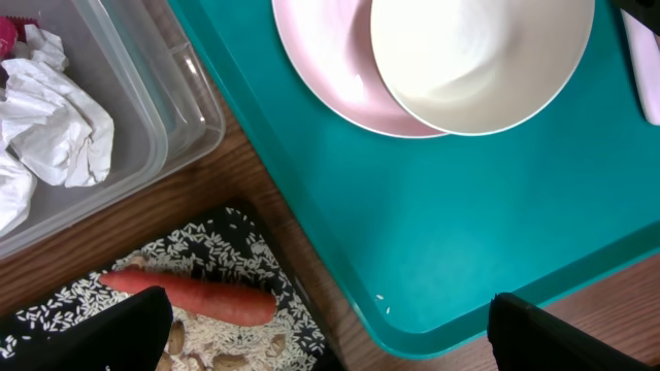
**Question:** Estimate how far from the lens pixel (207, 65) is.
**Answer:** About 0.215 meters

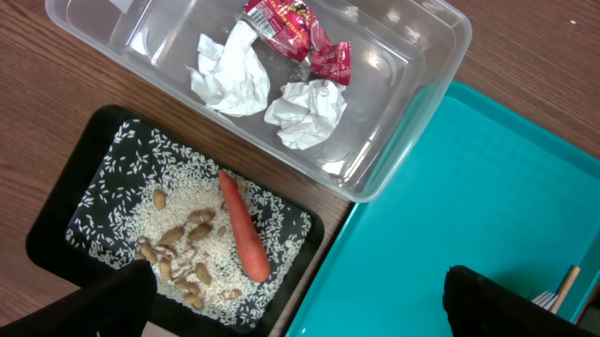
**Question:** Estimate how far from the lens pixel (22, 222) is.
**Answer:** About 0.345 meters

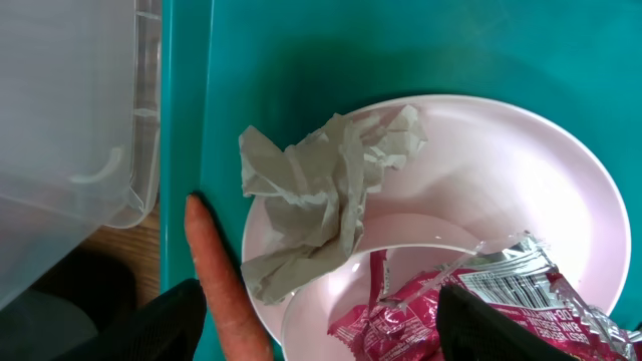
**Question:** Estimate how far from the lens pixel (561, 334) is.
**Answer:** About 0.107 meters

